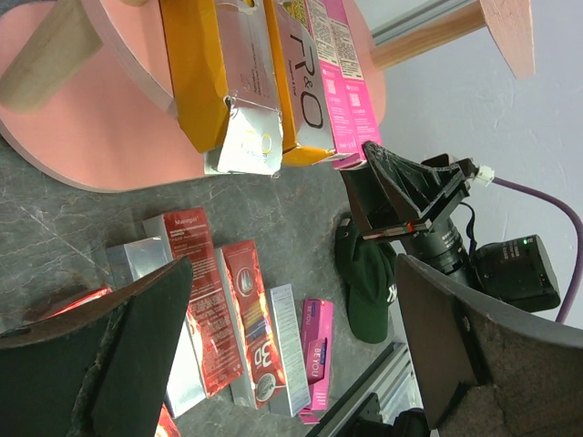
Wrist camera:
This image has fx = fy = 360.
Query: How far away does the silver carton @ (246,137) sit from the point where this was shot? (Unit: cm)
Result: Approx. 19 centimeters.
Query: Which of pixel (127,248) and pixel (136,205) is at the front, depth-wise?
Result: Pixel (127,248).
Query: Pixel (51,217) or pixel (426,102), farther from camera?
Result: Pixel (426,102).
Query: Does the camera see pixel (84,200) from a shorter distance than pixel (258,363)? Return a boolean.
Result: True
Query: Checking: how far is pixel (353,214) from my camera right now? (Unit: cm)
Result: Approx. 37 centimeters.
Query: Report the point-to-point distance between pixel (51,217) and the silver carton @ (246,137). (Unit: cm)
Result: Approx. 23 centimeters.
